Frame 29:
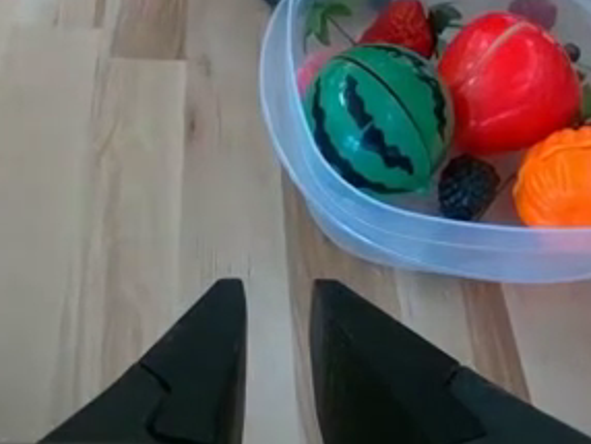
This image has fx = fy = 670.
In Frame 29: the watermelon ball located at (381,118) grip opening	4.8 cm
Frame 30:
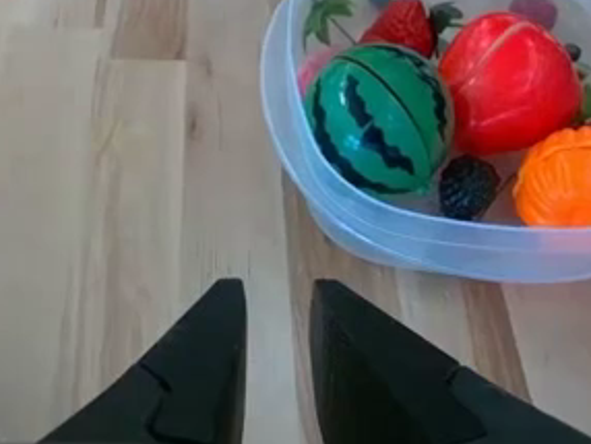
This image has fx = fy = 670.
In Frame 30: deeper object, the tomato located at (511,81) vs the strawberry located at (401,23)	the strawberry
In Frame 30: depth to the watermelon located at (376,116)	23.8 cm
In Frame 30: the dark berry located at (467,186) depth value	26.6 cm
